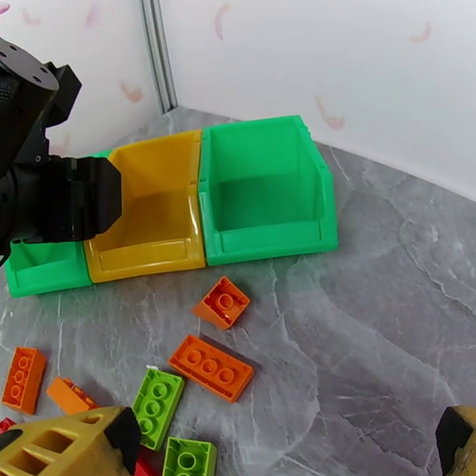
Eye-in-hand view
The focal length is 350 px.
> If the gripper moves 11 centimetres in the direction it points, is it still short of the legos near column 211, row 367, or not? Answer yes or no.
yes
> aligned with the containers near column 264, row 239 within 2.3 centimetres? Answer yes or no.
no
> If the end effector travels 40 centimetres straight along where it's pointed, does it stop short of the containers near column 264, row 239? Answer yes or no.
no
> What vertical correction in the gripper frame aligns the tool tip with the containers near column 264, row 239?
4.5 centimetres down
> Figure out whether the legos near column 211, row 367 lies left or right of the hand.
left
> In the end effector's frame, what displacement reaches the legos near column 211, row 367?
6.1 centimetres left, then 11.5 centimetres down, then 13.9 centimetres forward
